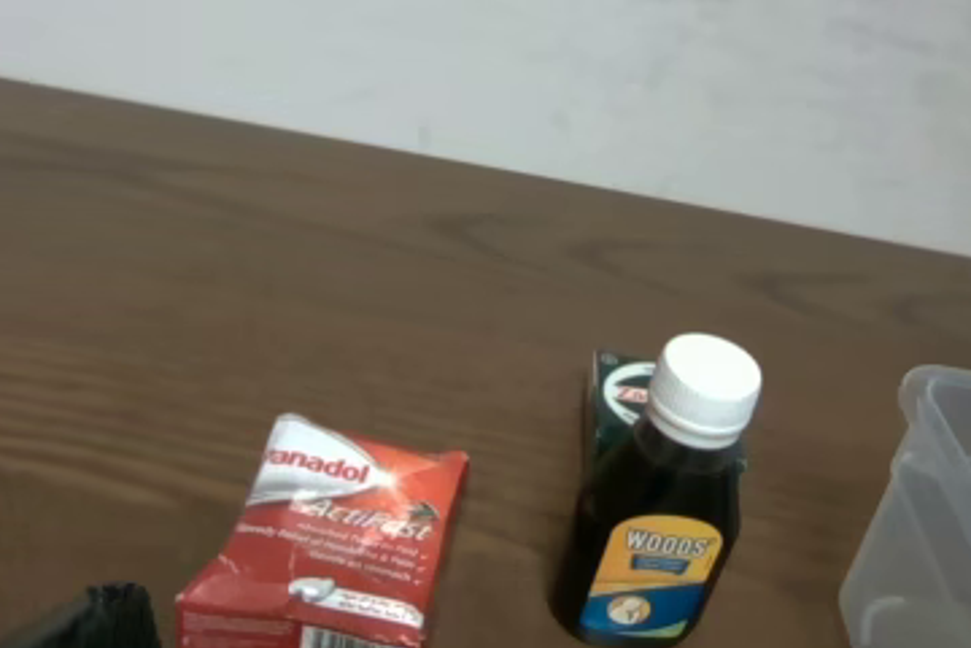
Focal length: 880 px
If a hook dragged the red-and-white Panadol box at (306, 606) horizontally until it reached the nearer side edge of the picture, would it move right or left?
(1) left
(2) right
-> 1
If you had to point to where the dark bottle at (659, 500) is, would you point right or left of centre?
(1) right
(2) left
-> 1
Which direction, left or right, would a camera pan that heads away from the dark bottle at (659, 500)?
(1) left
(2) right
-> 1
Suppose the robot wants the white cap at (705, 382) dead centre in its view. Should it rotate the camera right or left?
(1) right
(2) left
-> 1
